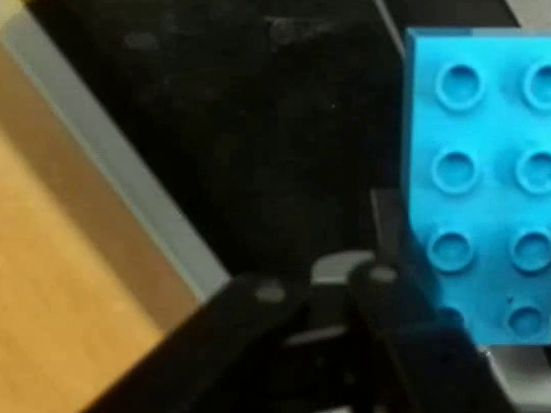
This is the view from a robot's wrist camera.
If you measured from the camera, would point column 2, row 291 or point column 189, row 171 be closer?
Point column 2, row 291 sits closer.
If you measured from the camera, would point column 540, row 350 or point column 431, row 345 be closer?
Point column 431, row 345 sits closer.
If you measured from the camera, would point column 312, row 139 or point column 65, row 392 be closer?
Point column 65, row 392 sits closer.
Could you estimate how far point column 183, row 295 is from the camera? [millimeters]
About 194 mm.
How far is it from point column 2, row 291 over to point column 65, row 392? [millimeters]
About 26 mm, straight-line.
